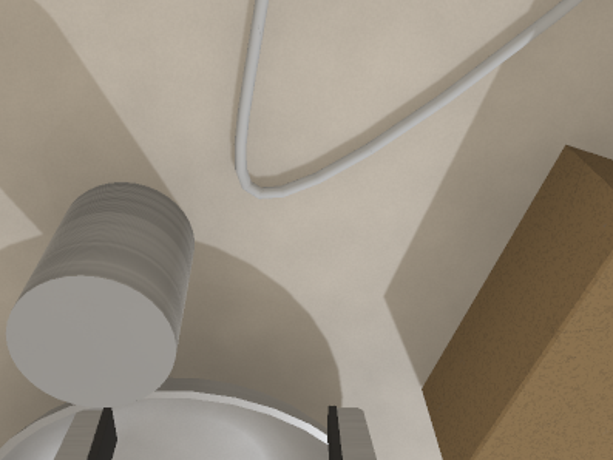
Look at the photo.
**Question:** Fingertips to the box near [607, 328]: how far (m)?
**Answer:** 0.111 meters from the fingertips.

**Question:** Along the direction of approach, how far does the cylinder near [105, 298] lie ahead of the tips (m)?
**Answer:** Close to 0.032 meters.

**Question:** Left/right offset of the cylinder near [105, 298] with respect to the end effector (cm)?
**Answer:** Roughly 3.1 centimeters left.

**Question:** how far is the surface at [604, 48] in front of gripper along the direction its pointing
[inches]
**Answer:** 3.4 inches from the fingertips.

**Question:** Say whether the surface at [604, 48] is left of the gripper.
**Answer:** No.

